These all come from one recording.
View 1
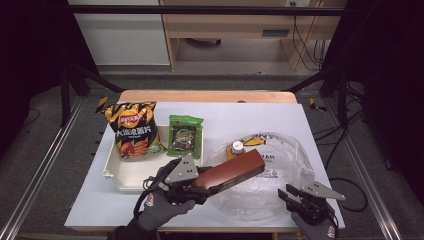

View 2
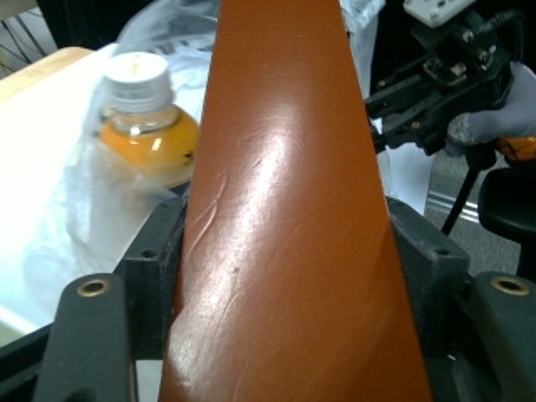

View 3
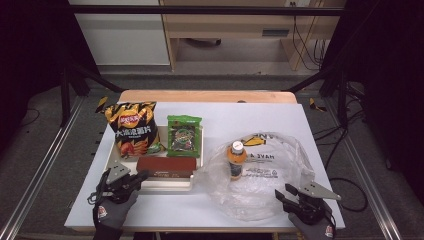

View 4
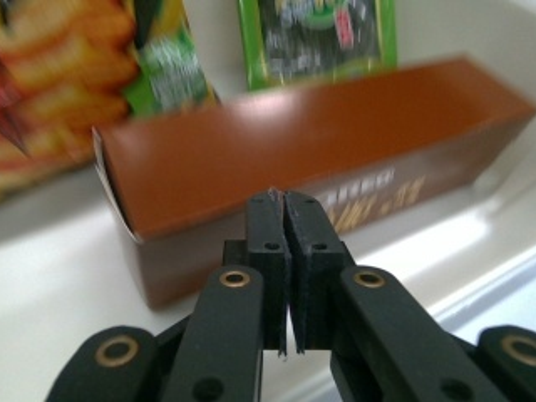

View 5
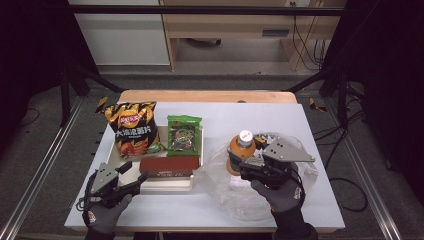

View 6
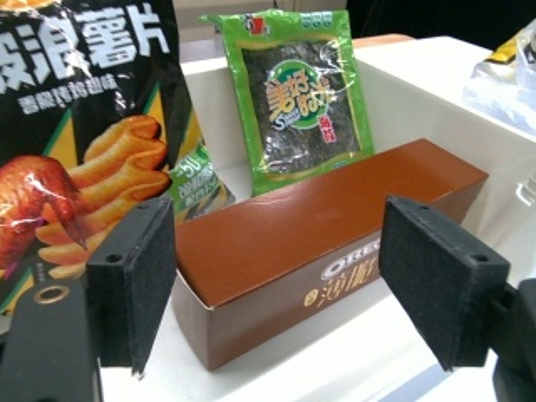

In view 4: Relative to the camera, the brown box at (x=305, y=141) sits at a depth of 5.2 inches.
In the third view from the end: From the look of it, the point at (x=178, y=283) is 4.7 inches from the camera.
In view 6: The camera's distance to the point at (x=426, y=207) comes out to 3.7 inches.
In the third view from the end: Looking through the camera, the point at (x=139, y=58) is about 5.4 inches away.
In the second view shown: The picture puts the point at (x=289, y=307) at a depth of 3.0 inches.
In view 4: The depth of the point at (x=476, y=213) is 7.6 inches.
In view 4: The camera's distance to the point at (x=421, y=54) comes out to 9.1 inches.
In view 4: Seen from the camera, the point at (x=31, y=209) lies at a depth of 6.2 inches.
